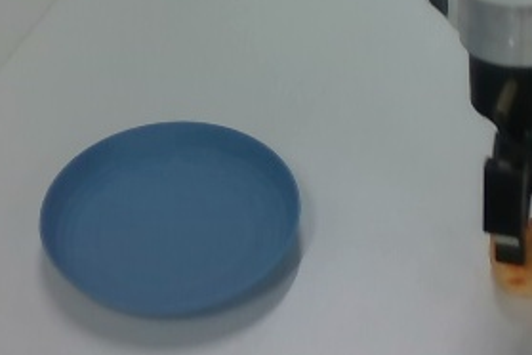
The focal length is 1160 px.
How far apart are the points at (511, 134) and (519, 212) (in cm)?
5.4
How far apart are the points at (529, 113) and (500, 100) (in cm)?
2.1
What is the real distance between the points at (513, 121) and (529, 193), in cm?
6.0
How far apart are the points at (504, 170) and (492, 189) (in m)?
0.02
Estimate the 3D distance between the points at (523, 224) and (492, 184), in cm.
4.9
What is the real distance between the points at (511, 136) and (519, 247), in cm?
9.0
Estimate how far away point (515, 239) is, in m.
0.81
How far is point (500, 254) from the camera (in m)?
0.84
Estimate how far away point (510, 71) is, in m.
0.81
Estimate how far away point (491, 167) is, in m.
0.80
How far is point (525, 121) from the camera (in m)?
0.80
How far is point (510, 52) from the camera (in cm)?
77.0
